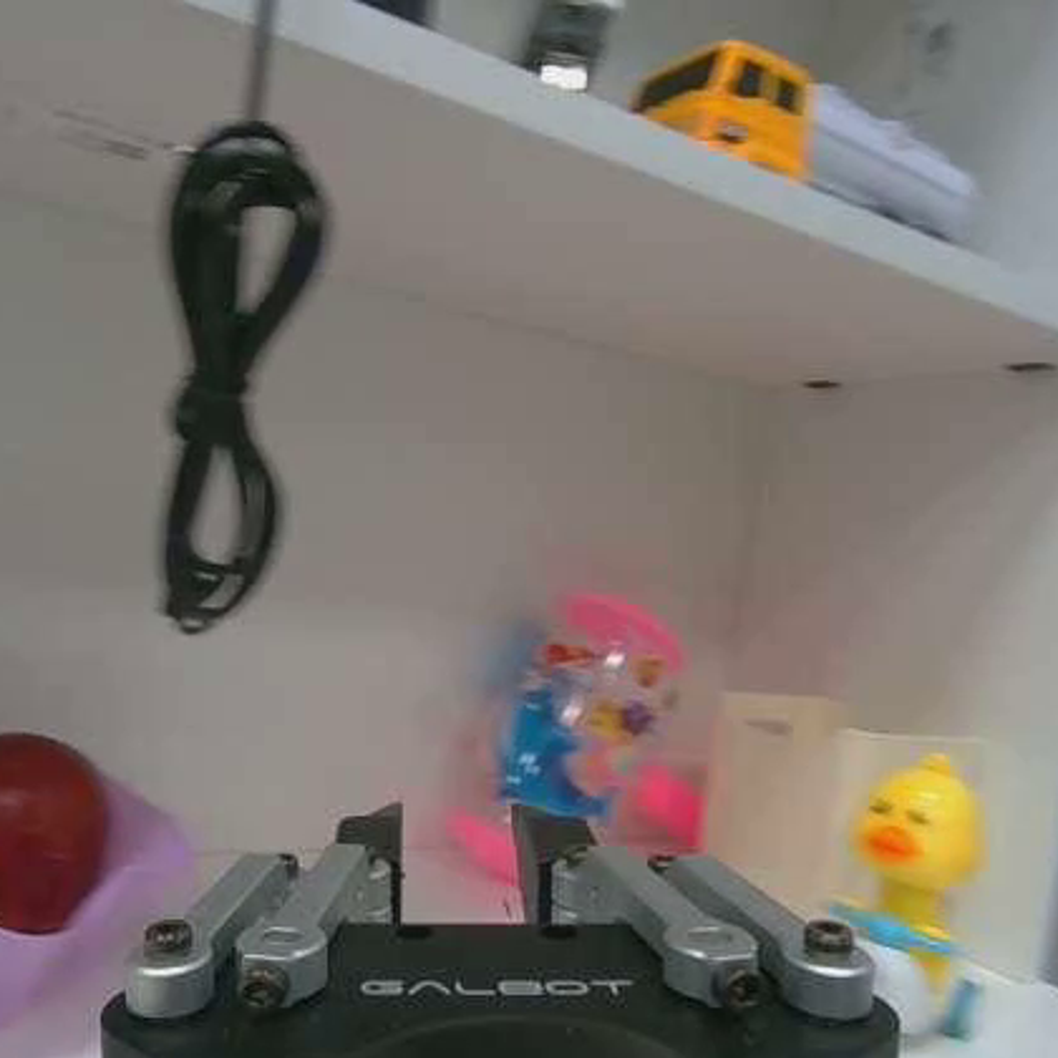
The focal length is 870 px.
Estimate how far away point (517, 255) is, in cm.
44.3
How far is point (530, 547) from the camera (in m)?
0.602
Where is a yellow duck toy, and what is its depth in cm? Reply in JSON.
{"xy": [915, 832], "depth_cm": 43.3}
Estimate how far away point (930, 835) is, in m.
0.430
